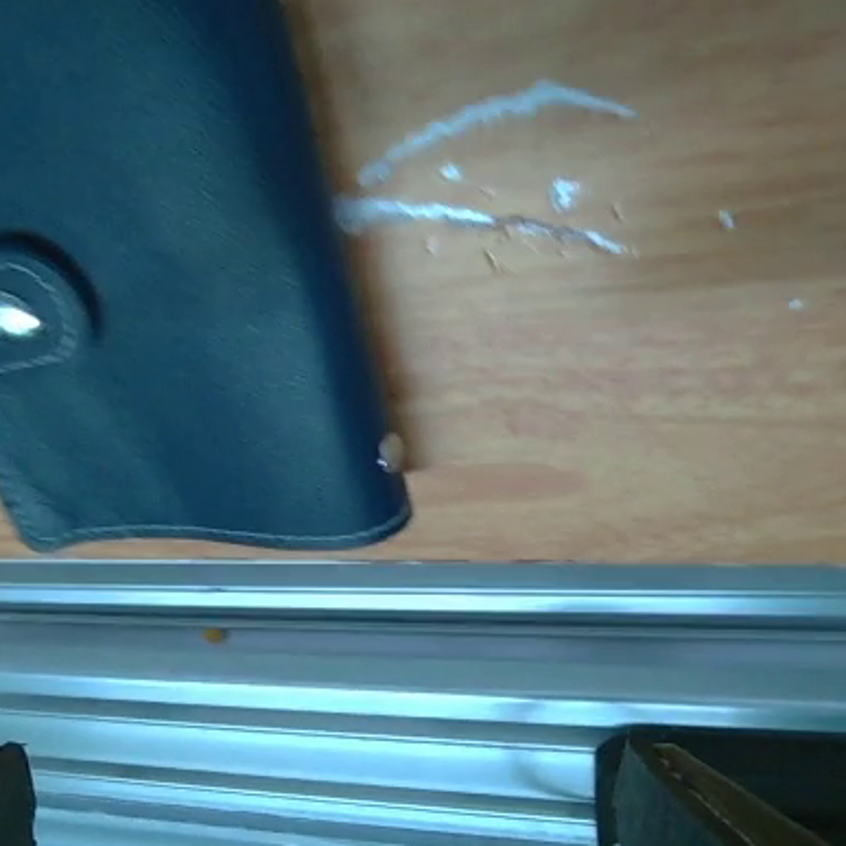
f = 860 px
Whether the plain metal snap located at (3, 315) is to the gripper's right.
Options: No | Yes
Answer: No
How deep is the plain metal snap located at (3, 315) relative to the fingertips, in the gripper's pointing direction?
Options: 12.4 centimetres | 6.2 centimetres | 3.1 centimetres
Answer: 6.2 centimetres
